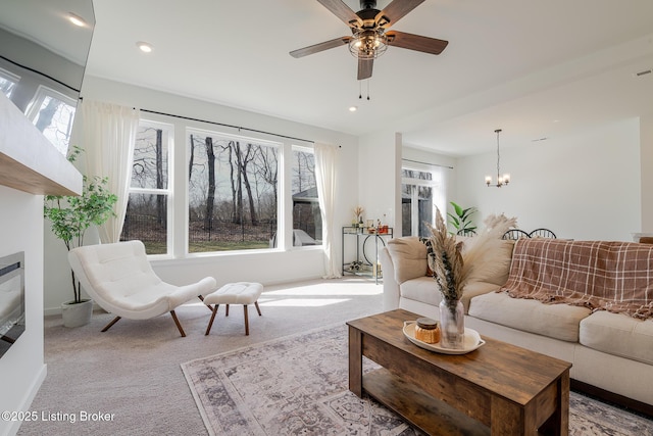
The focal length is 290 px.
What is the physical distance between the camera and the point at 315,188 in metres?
5.30

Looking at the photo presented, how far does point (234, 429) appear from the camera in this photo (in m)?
1.42

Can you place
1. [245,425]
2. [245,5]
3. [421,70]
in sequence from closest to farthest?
[245,425]
[245,5]
[421,70]

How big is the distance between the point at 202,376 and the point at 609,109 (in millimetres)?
6083

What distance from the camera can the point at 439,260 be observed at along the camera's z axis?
4.42 ft

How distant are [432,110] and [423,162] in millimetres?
2570

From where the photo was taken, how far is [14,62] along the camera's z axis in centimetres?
90

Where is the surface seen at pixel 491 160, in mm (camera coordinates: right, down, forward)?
(3932, -1363, 6812)

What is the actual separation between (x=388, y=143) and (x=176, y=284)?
3988 mm

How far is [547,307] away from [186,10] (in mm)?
3451

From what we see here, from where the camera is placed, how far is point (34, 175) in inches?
39.1

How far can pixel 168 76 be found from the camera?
131 inches

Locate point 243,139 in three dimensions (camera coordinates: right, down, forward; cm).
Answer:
(-129, -122, 443)

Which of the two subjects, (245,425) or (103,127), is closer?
(245,425)

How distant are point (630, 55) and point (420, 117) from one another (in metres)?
2.28

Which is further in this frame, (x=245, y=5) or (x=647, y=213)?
(x=647, y=213)

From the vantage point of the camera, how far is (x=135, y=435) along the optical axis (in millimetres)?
1376

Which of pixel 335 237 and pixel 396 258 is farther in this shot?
pixel 335 237

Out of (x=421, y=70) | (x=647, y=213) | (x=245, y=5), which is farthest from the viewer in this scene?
(x=647, y=213)

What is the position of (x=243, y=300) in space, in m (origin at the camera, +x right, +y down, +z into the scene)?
(-0.75, 0.75, 2.59)

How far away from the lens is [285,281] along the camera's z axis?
470 centimetres

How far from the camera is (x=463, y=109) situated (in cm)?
396

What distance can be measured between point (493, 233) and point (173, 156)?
388cm
